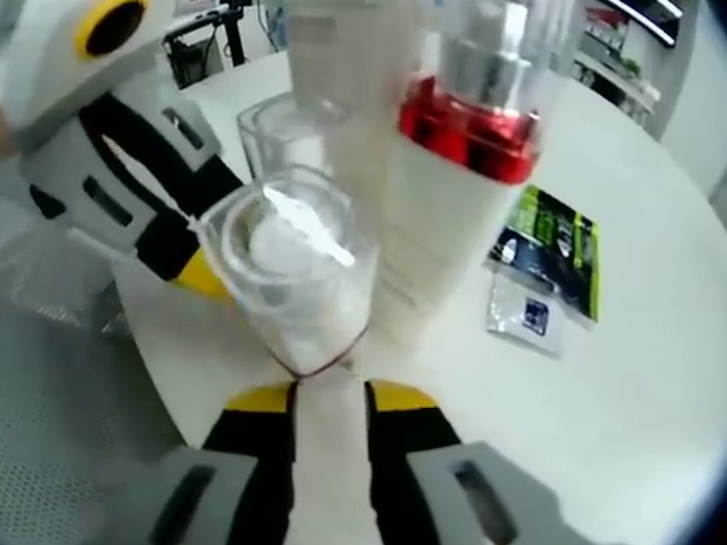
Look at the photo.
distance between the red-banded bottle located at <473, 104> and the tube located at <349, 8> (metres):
0.04
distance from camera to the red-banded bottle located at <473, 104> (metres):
0.05
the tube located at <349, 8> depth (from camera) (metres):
0.05
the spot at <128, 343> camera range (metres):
0.15
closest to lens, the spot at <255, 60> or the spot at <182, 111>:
spot at <182, 111>
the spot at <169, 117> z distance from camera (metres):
0.09
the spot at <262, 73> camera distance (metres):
0.38
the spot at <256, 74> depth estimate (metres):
0.38
